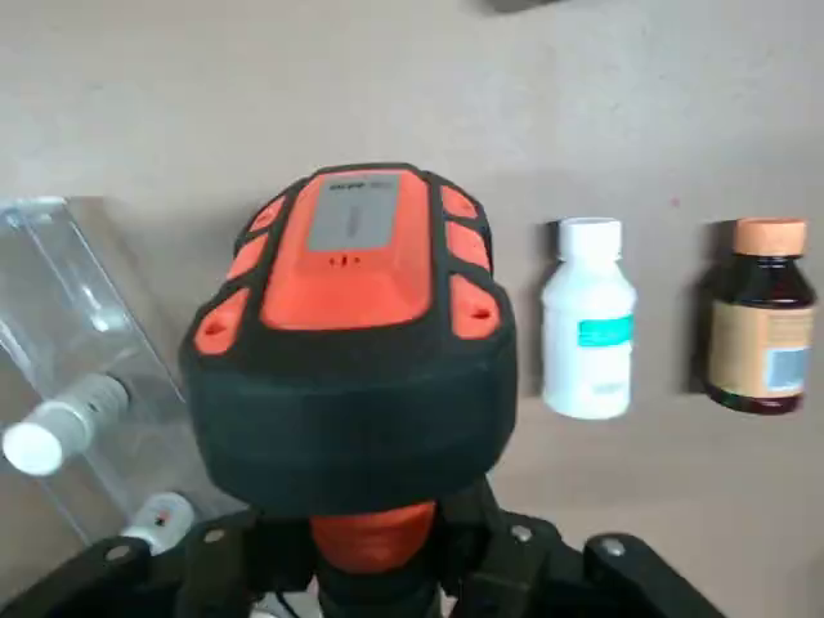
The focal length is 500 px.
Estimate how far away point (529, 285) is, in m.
0.28
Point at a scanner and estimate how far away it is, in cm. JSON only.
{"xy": [344, 271], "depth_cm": 9.2}
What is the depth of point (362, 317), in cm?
8.2
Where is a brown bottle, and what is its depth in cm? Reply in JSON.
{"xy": [764, 322], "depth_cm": 24.5}
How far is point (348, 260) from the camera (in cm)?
9.5
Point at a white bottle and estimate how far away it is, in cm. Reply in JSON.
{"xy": [590, 330], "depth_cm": 24.1}
